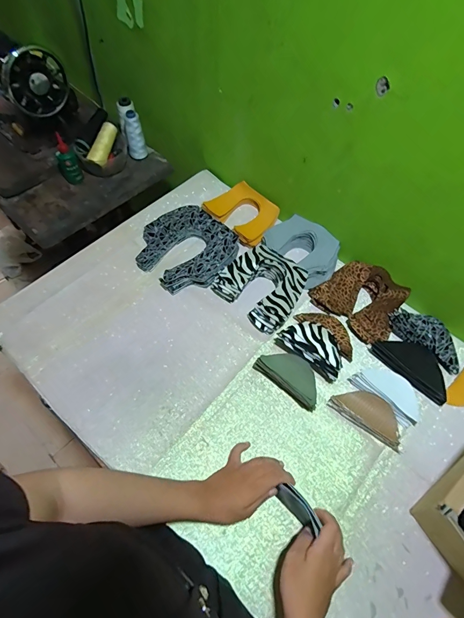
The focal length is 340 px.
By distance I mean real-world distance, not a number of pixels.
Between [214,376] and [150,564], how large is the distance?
35.5 cm

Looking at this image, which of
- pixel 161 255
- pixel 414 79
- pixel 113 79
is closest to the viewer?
pixel 414 79

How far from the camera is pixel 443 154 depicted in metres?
0.494

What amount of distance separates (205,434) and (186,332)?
7.60 inches

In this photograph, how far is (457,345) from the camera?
0.639 metres

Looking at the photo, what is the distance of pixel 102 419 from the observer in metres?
0.561

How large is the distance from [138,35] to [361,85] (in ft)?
1.758

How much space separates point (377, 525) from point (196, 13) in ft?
2.956

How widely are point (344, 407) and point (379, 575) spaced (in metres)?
0.231

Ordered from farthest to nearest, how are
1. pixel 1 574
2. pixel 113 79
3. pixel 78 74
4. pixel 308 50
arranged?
pixel 78 74 > pixel 113 79 > pixel 308 50 > pixel 1 574

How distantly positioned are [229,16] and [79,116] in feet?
1.806

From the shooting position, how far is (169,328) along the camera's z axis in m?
0.664

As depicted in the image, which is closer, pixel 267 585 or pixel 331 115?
pixel 267 585

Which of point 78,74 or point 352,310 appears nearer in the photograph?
point 352,310

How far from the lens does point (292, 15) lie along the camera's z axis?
49.5 cm

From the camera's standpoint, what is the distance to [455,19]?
0.389 meters

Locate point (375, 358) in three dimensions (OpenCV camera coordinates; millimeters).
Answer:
(266, 92, 634)

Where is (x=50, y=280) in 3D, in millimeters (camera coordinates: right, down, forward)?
(-362, -56, 683)

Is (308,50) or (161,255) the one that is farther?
(161,255)

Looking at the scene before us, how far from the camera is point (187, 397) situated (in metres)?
0.591

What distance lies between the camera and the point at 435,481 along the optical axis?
1.751 feet

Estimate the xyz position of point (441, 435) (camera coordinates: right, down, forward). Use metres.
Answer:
(0.350, 0.211, 0.572)

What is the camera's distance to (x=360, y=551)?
0.495 meters
